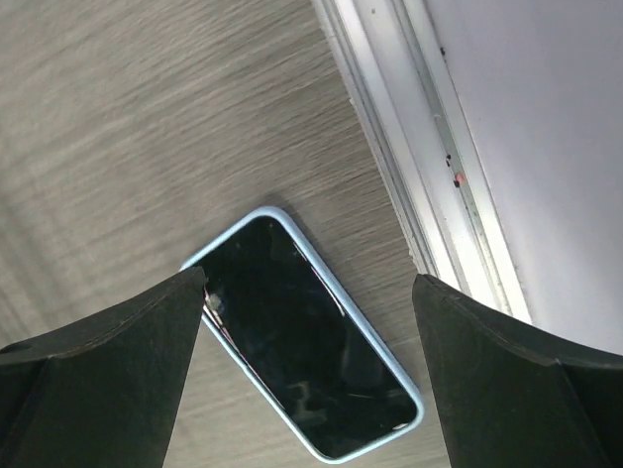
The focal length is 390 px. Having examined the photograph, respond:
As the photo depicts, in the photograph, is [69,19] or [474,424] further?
[69,19]

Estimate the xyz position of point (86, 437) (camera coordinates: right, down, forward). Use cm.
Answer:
(-4.3, 3.9, 7.5)

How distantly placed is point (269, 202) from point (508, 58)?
0.138 meters

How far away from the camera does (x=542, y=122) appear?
7.43 inches

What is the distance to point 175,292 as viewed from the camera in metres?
0.118

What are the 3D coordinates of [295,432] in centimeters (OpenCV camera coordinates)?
(-1.0, 12.0, 23.3)

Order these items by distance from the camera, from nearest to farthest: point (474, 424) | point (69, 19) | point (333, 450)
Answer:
point (474, 424), point (69, 19), point (333, 450)

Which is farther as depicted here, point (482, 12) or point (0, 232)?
point (0, 232)

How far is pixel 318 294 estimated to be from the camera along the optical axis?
212 mm

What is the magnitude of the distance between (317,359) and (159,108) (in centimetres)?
16.3

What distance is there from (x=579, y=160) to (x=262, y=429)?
238 millimetres

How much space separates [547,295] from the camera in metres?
0.207

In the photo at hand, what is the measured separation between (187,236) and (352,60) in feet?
0.425

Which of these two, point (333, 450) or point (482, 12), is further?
point (333, 450)

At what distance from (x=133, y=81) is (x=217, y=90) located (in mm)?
47

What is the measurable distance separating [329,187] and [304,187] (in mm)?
13

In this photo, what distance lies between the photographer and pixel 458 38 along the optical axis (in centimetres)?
18.4

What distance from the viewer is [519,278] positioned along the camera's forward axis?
20.7 centimetres

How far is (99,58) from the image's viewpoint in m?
0.205

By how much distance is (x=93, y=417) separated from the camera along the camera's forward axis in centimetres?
7.5

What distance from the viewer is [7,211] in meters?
0.233

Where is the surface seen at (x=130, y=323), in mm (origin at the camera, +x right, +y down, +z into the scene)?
(-42, 21, 90)

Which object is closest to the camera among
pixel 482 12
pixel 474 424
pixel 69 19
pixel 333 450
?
pixel 474 424
